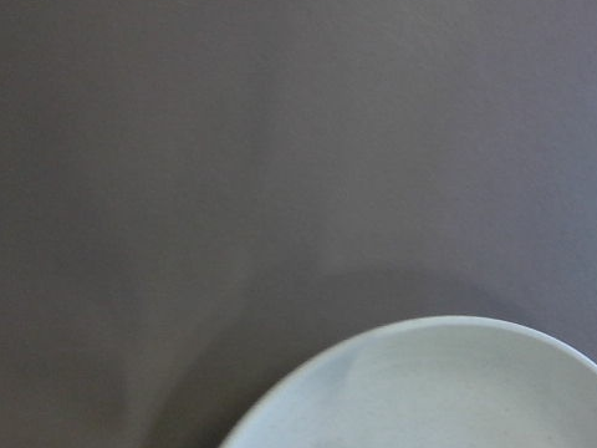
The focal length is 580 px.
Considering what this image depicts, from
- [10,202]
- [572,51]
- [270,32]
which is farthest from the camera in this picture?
[572,51]

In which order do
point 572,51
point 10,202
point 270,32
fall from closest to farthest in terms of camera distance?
1. point 10,202
2. point 270,32
3. point 572,51

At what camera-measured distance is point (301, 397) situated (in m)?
0.190

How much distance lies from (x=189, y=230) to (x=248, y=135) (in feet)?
0.131

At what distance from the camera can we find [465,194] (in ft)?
0.751

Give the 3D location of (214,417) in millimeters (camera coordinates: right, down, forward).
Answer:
(-30, 68, 201)

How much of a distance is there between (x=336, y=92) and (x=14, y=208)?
0.118 meters

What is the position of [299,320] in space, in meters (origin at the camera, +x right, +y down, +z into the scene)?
(0.000, 0.035, 0.211)

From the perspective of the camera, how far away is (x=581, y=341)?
0.786ft

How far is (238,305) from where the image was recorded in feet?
0.674

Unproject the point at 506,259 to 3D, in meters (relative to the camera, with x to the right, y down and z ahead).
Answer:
(0.085, 0.014, 0.233)

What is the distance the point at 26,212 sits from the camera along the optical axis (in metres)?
0.190

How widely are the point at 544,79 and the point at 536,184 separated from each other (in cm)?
4.4

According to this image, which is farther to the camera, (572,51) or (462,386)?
(572,51)

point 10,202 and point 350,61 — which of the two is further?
point 350,61

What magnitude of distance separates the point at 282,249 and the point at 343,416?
0.211 feet

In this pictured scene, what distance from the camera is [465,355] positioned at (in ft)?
0.688

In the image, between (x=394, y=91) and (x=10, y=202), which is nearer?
(x=10, y=202)

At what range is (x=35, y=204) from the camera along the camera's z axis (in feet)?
0.626

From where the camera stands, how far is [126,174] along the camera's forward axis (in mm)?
198

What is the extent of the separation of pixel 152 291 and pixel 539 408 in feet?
0.512

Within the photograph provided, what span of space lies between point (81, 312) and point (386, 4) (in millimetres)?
157

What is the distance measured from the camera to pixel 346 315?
0.215m
